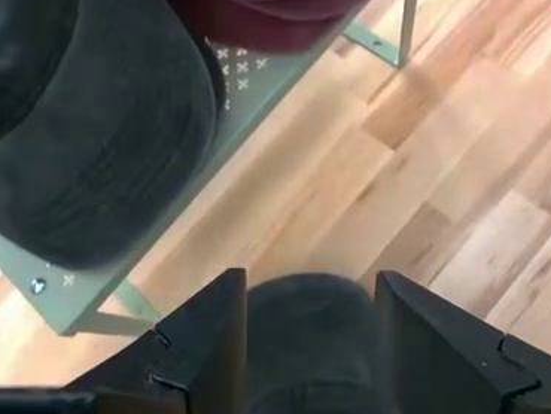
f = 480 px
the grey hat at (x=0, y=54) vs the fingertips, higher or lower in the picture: Higher.
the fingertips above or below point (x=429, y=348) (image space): Above.
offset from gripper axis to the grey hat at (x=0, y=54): Left by 4.5 inches and up by 2.0 inches.
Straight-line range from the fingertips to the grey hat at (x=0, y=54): 6.4 inches.
